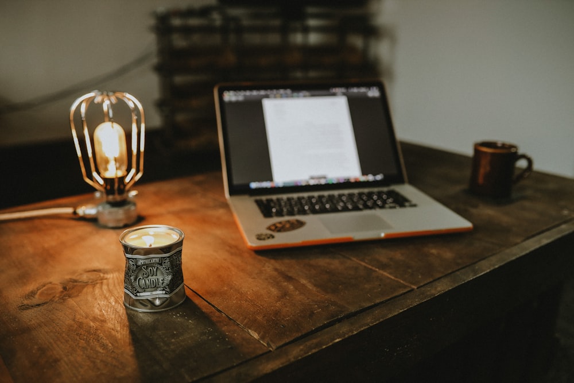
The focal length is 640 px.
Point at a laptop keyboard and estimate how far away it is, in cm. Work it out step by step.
Location: (332, 203)
Opposite edges: (258, 207), (414, 203)
Apparent size = √((414 − 258)² + (207 − 203)²) = 156 px
True size ≈ 24.3 cm
Depth = focal length × true size / apparent size = 640 × 24.3 / 156 = 99.7 cm
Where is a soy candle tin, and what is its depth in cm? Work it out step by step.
Location: (152, 267)
Opposite edges: (152, 225), (154, 311)
Apparent size = √((154 − 152)² + (311 − 225)²) = 86 px
True size ≈ 10.0 cm
Depth = focal length × true size / apparent size = 640 × 10.0 / 86 = 74.4 cm
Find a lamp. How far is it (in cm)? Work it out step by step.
Location: (110, 154)
Opposite edges: (102, 92), (119, 226)
Apparent size = √((119 − 102)² + (226 − 92)²) = 135 px
True size ≈ 20.4 cm
Depth = focal length × true size / apparent size = 640 × 20.4 / 135 = 96.7 cm
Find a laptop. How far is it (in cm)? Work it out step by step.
Location: (320, 165)
Opposite edges: (218, 122), (469, 229)
Apparent size = √((469 − 218)² + (229 − 122)²) = 273 px
True size ≈ 45.3 cm
Depth = focal length × true size / apparent size = 640 × 45.3 / 273 = 106.2 cm
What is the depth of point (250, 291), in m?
0.784
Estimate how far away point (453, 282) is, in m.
0.812
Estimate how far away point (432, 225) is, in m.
0.932
